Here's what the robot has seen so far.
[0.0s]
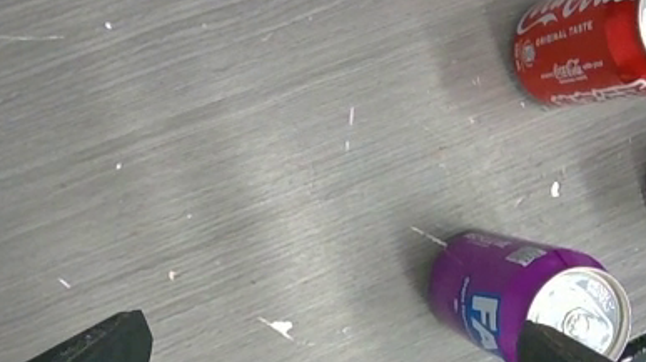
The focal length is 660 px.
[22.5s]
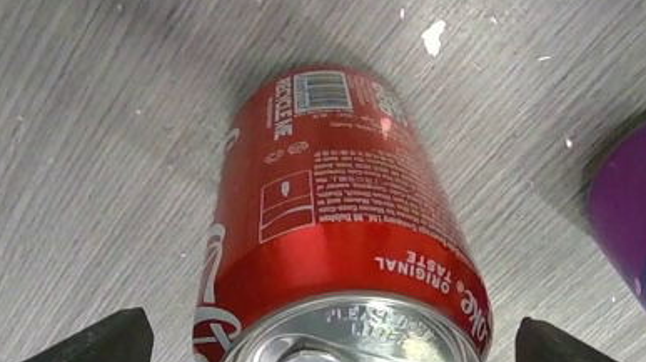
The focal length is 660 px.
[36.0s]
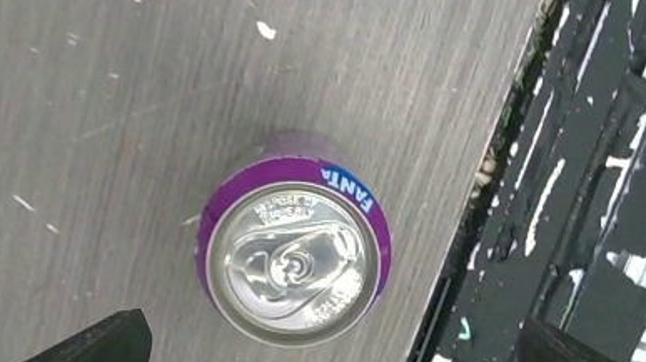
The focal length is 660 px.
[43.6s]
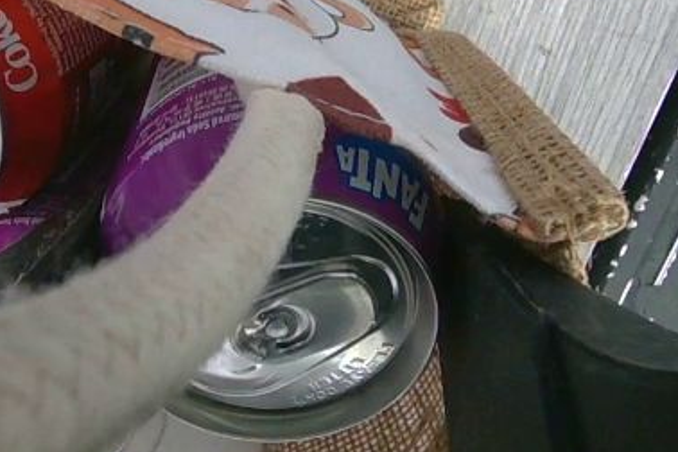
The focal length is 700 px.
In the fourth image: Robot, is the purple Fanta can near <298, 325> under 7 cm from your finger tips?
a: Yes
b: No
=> a
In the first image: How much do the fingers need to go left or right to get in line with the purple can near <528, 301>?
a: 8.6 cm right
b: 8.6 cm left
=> a
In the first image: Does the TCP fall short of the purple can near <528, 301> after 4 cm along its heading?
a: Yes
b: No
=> a
